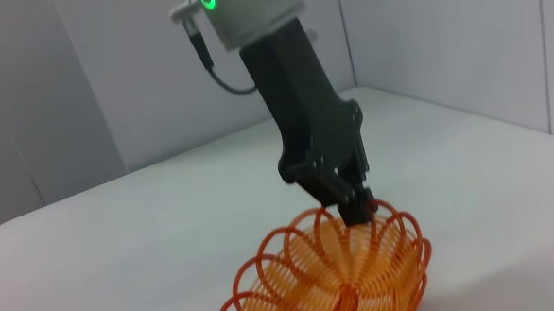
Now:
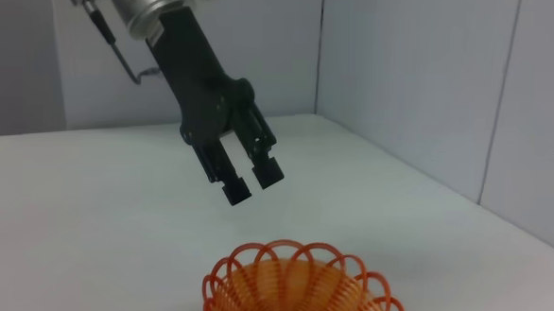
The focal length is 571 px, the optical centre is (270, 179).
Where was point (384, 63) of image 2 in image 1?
[411, 17]
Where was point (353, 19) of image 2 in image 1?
out of view
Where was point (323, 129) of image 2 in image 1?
[369, 99]
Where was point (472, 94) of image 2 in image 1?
[510, 22]
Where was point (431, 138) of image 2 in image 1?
[481, 78]
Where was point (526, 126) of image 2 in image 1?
out of view
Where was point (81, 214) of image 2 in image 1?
[162, 251]
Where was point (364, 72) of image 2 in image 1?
[393, 31]
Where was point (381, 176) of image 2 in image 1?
[440, 131]
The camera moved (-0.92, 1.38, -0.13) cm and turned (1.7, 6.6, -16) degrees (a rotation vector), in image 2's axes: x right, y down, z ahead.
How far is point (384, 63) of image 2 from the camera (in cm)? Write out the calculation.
Match in image 1: (411, 17)
Lens distortion: small
With the camera's turn undone = (411, 17) rotated by (-1.7, -6.6, 16) degrees = (378, 73)
Parallax in y = 73 - 63 = 10 px
Pixels from centre = 73 - 179 = -106 px
Depth = (focal length × move down - pixels from centre × move ahead) / parallax = (571 × 1.38 - (-106) × (-0.13)) / 10 = (787.98 - 13.78) / 10 = 774.2 / 10 = 77.4 cm
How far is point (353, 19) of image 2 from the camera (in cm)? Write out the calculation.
Match in image 1: out of view, so can't triangulate
Depth by eye ≈ 83.2 cm
